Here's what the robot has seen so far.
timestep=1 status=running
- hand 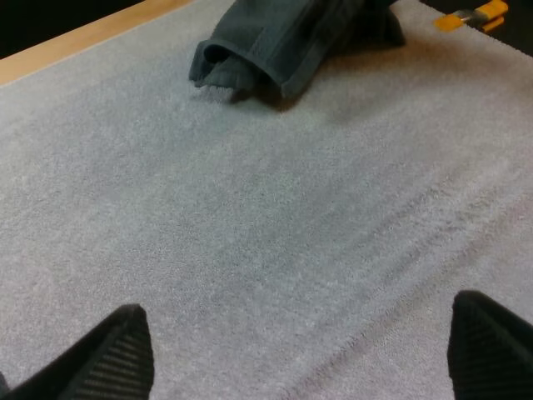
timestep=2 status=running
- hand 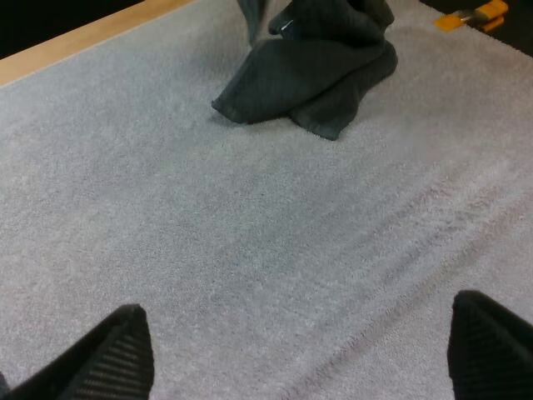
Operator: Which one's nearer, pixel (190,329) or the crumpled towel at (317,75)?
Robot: Pixel (190,329)
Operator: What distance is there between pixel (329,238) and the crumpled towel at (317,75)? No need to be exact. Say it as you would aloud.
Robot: One hundred ninety-one millimetres
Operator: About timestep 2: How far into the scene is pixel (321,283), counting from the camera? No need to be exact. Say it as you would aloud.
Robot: Four hundred thirty-two millimetres
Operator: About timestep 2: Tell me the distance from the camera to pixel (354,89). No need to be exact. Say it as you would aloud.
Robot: Five hundred sixty-one millimetres
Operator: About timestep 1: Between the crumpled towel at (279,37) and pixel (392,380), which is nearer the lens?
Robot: Pixel (392,380)
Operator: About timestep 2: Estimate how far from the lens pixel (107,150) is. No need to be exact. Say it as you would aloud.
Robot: Five hundred twenty-three millimetres
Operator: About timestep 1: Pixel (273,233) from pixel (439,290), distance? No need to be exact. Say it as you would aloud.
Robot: One hundred fifty-two millimetres
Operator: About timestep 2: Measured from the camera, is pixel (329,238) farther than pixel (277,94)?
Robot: No
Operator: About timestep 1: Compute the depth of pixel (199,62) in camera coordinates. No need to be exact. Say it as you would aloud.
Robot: Five hundred seventy-three millimetres
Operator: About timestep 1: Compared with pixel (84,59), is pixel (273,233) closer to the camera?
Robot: Yes
